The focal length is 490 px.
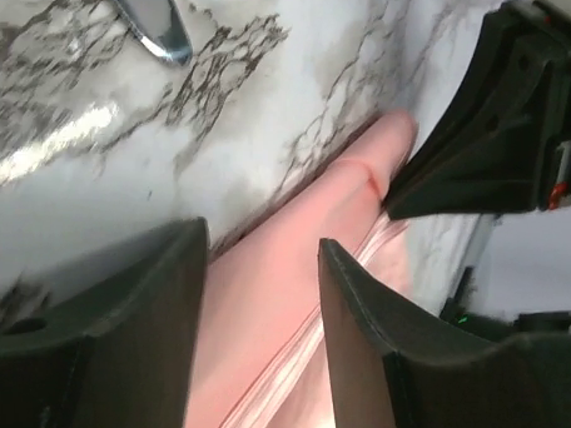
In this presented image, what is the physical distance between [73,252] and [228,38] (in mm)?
80

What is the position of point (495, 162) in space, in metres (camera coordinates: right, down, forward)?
(0.110, -0.027, 0.258)

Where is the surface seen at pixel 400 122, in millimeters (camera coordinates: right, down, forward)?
(65, -52, 276)

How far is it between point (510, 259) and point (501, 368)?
916 millimetres

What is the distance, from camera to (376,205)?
0.904ft

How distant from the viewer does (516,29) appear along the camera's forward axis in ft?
0.78

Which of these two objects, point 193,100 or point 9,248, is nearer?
point 9,248

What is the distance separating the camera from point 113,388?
0.08 m

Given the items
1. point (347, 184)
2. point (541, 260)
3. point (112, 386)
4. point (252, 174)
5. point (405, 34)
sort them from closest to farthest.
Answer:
point (112, 386) → point (252, 174) → point (347, 184) → point (405, 34) → point (541, 260)

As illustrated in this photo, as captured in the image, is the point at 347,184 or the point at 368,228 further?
the point at 368,228

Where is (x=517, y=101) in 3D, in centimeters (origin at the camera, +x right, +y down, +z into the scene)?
(10.8, -5.2, 22.6)

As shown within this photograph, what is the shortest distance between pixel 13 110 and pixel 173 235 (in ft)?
0.19

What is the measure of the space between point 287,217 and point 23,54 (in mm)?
117

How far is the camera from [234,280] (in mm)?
174

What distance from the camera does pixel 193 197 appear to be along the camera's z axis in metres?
0.15

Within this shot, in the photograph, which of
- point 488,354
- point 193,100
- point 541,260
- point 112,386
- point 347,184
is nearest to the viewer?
point 488,354

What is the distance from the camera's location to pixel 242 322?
181 millimetres

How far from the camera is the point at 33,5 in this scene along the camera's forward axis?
96 millimetres

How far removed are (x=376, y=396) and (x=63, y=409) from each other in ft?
0.13

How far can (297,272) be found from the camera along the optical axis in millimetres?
206

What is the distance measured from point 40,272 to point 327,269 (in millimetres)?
66

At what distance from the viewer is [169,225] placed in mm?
144
